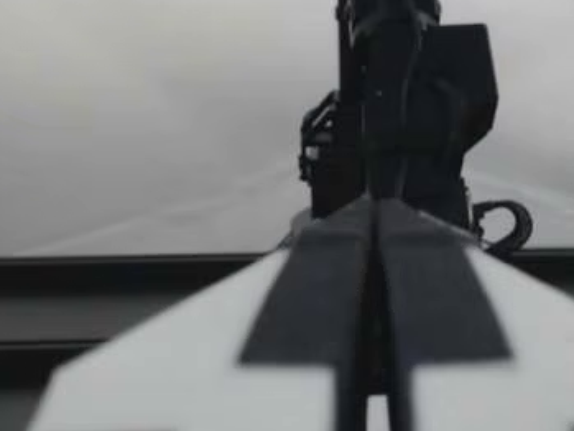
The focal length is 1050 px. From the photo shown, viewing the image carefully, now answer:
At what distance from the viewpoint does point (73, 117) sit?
38.09 inches

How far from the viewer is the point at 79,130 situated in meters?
0.972

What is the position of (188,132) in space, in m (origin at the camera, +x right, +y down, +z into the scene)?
(-0.090, -0.076, 0.975)

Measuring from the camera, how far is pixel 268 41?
3.094 feet

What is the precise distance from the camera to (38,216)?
3.278 feet

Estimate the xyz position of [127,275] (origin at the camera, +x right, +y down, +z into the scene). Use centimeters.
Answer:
(-14.0, 5.3, 95.0)

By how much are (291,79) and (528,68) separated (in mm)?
215

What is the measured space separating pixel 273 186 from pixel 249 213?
0.116 feet

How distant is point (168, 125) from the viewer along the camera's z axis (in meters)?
0.972

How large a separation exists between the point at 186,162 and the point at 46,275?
6.29 inches

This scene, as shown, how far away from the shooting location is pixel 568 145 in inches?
37.29

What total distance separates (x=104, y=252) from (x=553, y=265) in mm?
418

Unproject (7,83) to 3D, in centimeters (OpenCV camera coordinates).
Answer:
(-24.6, -11.8, 95.3)

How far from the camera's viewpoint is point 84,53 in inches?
37.24

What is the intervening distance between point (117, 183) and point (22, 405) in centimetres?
28.8

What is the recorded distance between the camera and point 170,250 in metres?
1.015

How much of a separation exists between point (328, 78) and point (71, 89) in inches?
9.03

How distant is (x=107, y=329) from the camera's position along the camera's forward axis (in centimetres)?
86.1
